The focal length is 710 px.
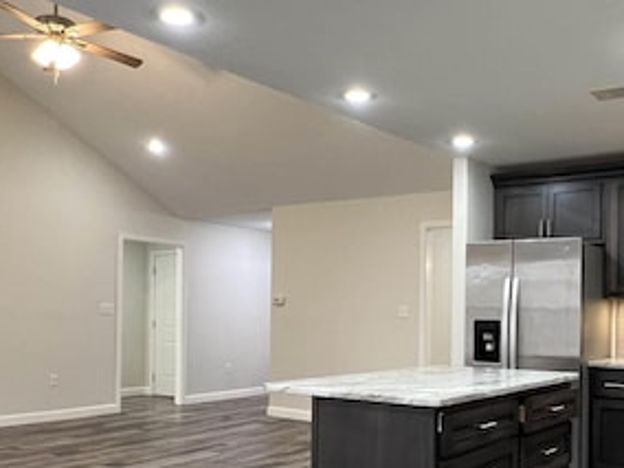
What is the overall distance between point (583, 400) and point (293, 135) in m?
3.68

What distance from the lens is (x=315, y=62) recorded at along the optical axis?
3.53 m

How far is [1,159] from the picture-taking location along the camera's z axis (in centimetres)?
791

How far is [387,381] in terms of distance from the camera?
3.20 m

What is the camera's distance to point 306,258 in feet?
27.1

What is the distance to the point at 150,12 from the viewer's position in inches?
121

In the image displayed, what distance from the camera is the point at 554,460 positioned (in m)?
3.49

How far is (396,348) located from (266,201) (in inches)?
93.7

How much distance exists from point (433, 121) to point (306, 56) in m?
1.25

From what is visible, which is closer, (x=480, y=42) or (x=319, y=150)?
(x=480, y=42)

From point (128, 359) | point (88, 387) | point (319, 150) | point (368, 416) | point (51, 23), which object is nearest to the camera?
point (368, 416)

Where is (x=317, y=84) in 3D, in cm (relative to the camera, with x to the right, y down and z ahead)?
(5, -76, 387)

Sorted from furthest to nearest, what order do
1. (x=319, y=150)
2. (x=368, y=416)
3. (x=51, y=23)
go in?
(x=319, y=150), (x=51, y=23), (x=368, y=416)

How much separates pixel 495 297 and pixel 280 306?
3.89 metres

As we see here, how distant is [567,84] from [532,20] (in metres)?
0.82

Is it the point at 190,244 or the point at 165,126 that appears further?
the point at 190,244

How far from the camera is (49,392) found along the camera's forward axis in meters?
8.07

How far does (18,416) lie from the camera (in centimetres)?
777

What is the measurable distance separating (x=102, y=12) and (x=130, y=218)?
20.1ft

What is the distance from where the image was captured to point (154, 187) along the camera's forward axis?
9.14m

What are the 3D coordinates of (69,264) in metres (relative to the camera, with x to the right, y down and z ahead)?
(-2.62, 0.38, 8.35)

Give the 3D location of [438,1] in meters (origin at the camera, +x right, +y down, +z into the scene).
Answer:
(0.49, -0.87, 2.77)

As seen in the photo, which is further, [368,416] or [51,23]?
[51,23]
